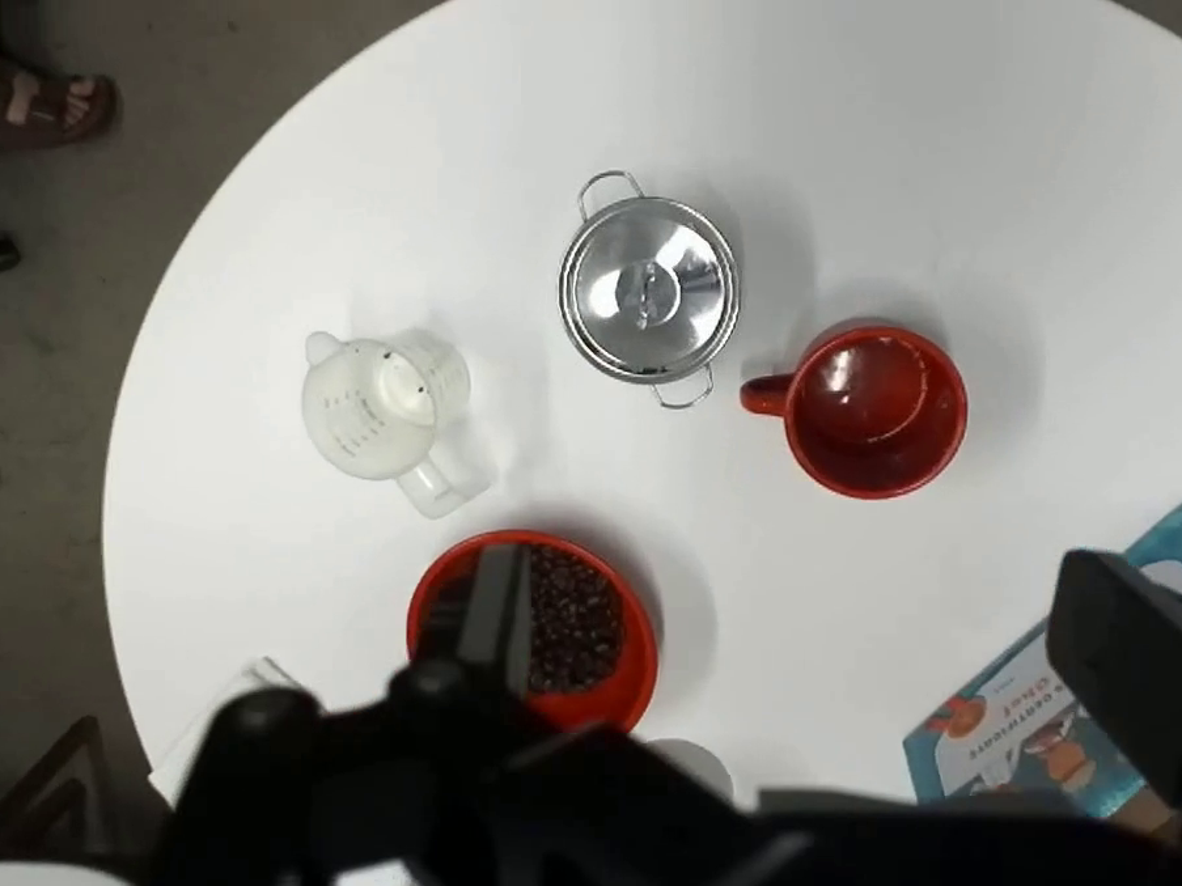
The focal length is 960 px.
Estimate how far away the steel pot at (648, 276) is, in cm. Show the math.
True span ≈ 9.9 cm
Edges: (601, 370), (691, 208)
Apparent span = sqrt((691 - 601)^2 + (370 - 208)^2) = 185 px
Depth = focal length * true span / apparent span = 960 * 9.9 / 185 = 51.4 cm
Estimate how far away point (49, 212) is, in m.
1.561
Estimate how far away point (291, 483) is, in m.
0.673
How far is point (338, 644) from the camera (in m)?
0.704
